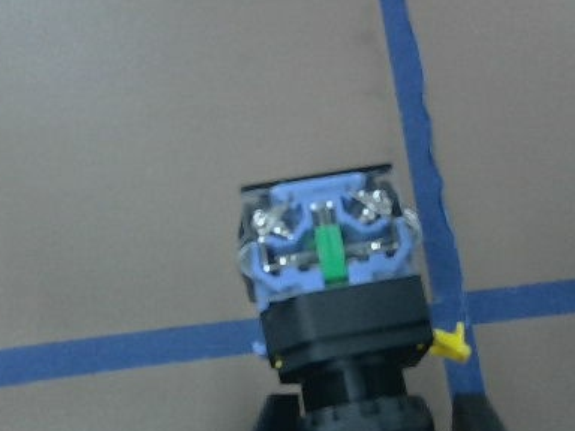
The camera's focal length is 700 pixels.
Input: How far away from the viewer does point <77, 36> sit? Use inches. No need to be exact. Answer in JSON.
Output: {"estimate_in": 8}
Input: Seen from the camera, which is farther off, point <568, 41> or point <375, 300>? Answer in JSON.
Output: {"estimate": "point <568, 41>"}
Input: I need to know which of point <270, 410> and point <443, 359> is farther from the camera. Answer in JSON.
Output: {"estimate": "point <443, 359>"}
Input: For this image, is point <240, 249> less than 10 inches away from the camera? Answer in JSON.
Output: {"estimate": true}
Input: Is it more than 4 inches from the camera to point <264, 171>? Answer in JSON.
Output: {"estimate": true}
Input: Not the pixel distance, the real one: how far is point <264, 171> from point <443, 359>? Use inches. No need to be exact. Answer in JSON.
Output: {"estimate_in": 3}
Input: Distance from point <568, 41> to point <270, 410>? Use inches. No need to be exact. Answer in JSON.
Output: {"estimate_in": 6}
